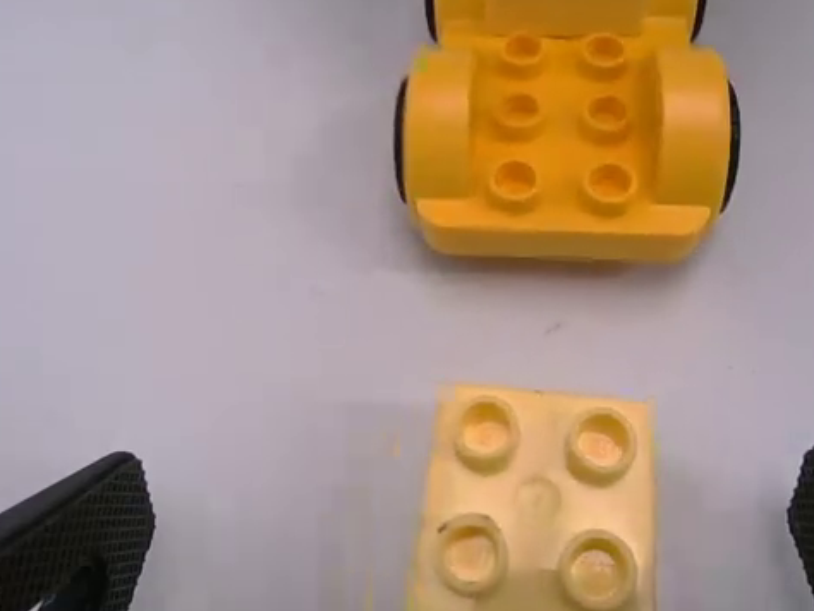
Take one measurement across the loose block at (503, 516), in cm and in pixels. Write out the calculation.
Actual size ≈ 3.2 cm
Opposite edges: (421, 516), (655, 516)
Apparent size = 655 - 421 = 234 px
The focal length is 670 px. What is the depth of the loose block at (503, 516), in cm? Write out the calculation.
Depth = focal length × actual size / apparent size = 670 × 3.2 / 234 = 9.2 cm
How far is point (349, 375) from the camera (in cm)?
12.5
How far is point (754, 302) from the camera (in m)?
0.128
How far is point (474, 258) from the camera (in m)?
0.136
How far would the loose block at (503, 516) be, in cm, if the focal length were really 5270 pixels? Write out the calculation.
Depth = focal length × actual size / apparent size = 5270 × 3.2 / 234 = 72.1 cm
